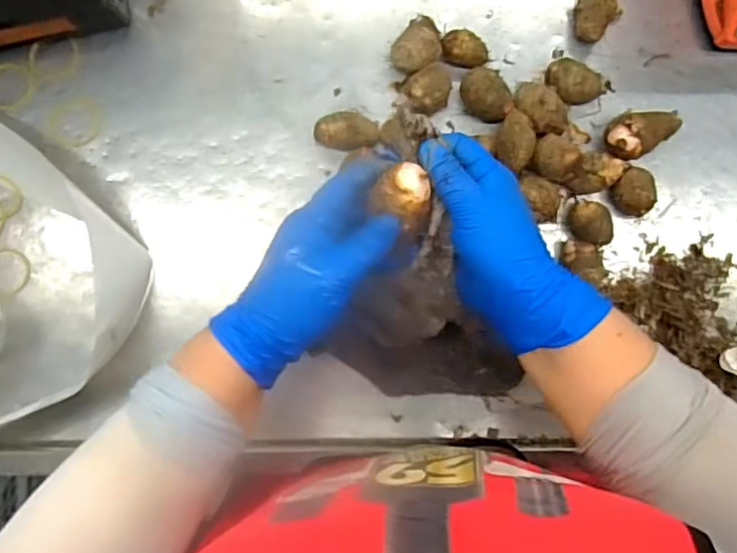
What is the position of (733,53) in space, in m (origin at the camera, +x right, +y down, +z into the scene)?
(0.341, -0.209, 0.529)

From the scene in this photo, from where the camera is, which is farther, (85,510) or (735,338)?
(735,338)

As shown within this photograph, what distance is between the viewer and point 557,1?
0.545 m

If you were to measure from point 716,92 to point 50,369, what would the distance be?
0.644 meters

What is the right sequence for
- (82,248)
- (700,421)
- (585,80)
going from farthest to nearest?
(82,248)
(585,80)
(700,421)

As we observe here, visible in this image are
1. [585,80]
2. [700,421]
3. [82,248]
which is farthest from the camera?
[82,248]

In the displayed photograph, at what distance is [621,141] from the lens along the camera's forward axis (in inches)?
19.62

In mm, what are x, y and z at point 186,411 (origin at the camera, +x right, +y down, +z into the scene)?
(-98, 72, 355)

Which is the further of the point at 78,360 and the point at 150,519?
the point at 78,360

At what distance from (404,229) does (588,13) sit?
0.997 feet

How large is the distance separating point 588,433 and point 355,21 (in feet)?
1.334

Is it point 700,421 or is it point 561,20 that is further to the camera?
point 561,20

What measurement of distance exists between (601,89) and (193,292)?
0.408 metres

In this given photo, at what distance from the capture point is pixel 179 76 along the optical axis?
21.97 inches

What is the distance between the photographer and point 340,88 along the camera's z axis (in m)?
0.552

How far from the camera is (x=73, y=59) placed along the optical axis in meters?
0.566

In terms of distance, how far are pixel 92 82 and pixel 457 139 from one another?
36.9 cm

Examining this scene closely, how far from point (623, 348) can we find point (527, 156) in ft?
0.678

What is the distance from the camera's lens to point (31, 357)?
22.15 inches

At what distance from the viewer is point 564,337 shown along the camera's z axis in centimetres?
35.3

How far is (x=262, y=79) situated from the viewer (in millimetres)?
552

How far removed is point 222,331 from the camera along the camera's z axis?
1.200 feet

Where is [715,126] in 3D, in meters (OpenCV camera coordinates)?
(0.323, -0.140, 0.534)
